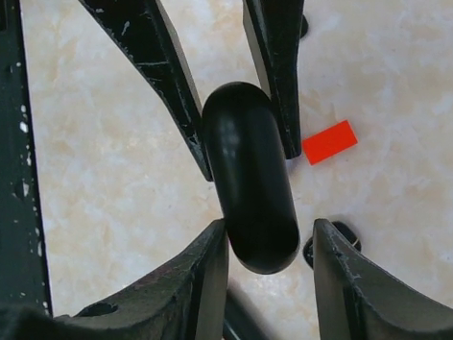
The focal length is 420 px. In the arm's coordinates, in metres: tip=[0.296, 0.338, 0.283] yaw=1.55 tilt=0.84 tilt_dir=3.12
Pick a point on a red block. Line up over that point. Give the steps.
Red block: at (335, 138)
Spot straight below the gripper: (272, 227)
Error right in the picture: about 0.056 m
Error up in the picture: about 0.043 m
Picture right, in the arm's axes = (cos(yaw), sin(yaw)) = (cos(1.55), sin(1.55)) = (0.021, 1.000)
Picture up, in the arm's axes = (-sin(yaw), cos(yaw)) = (-1.000, 0.021)
Move = error right * picture right + error up * picture up = 0.056 * (0.021, 1.000) + 0.043 * (-1.000, 0.021) = (-0.042, 0.057) m
Goal = tip + move = (0.296, 0.338) + (-0.042, 0.057) = (0.254, 0.395) m
Length of the move = sqrt((-0.042)^2 + 0.057^2) = 0.071 m
Lined up before the move (within 0.02 m)? 0.071 >= 0.02, so no
